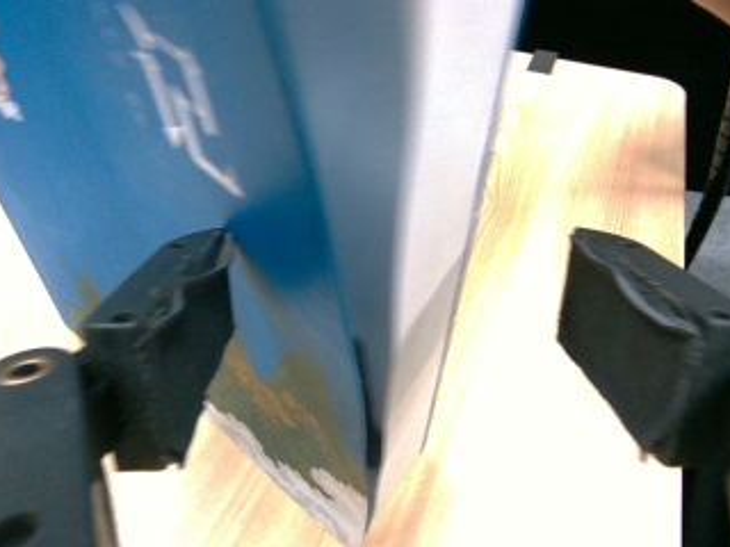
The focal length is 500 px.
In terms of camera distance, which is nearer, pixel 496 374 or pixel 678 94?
pixel 496 374

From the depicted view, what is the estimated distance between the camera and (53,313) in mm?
234

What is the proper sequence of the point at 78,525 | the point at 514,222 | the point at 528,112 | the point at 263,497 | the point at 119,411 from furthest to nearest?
1. the point at 528,112
2. the point at 514,222
3. the point at 263,497
4. the point at 119,411
5. the point at 78,525

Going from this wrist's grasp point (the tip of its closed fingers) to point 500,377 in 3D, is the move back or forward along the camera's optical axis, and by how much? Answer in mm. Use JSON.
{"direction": "forward", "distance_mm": 100}

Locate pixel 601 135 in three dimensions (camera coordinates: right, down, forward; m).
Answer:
(0.170, -0.100, 0.355)

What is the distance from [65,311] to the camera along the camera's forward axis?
22.3 centimetres

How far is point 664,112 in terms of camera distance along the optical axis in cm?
38.1

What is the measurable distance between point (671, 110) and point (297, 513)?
0.400m

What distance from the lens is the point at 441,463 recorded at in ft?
0.607

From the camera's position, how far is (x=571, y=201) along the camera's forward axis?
0.980 feet

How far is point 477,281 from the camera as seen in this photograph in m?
0.251

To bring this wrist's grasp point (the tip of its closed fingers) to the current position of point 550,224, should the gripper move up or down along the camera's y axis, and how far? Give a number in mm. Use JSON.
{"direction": "up", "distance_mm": 30}

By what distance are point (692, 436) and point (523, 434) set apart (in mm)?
133

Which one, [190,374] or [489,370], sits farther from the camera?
[489,370]

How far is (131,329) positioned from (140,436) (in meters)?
0.017

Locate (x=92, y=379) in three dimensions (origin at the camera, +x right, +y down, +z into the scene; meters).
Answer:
(-0.040, 0.015, 0.071)

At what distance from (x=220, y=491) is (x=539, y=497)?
0.115m

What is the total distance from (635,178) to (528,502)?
0.766 ft

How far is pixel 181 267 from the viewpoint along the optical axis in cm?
8.5

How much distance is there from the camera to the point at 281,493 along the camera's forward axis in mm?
177

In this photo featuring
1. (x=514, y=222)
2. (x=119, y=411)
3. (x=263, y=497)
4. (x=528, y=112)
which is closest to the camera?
(x=119, y=411)

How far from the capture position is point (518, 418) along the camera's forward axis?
0.198 meters

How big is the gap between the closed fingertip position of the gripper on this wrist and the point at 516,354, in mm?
127

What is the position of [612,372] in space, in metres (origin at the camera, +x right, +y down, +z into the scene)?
(0.040, 0.016, 0.080)

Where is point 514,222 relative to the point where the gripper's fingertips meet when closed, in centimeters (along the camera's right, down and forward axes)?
(7.6, -3.1, 17.2)

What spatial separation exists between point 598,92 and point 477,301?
26.8 cm
